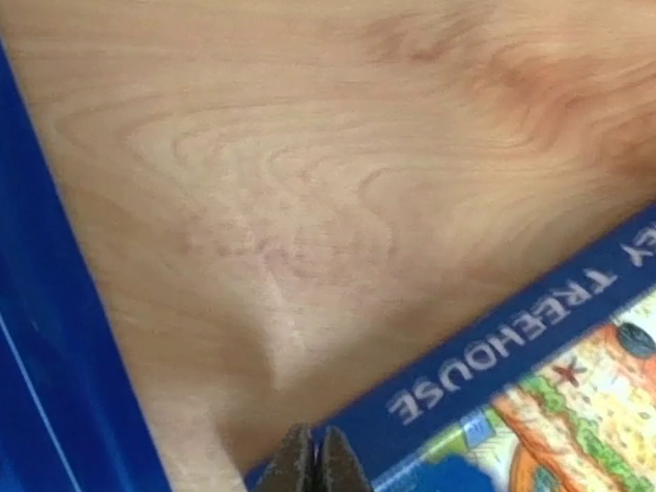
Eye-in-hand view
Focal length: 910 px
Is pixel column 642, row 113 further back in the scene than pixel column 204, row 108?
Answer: Yes.
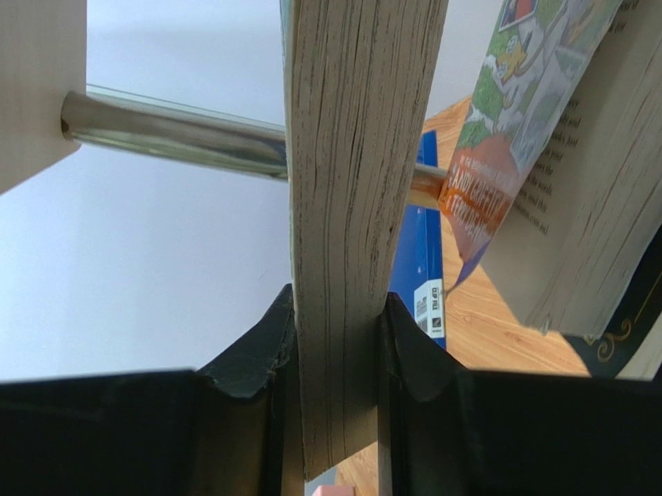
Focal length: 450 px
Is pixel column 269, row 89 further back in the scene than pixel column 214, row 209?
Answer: No.
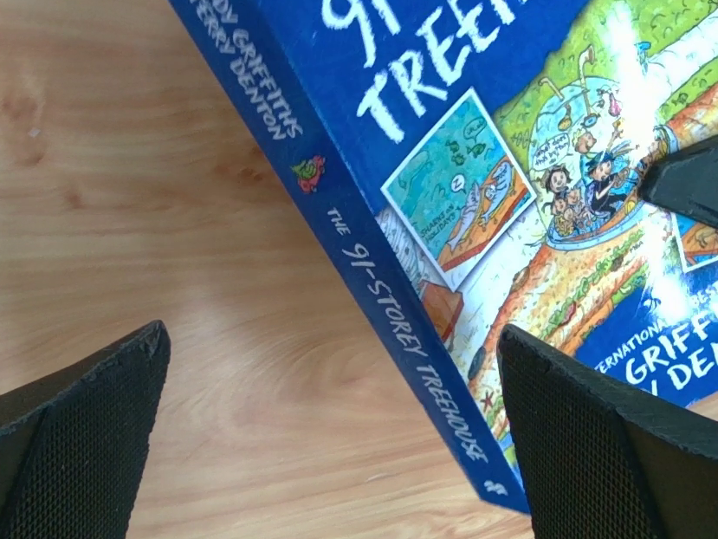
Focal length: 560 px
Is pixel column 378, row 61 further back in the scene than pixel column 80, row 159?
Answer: No.
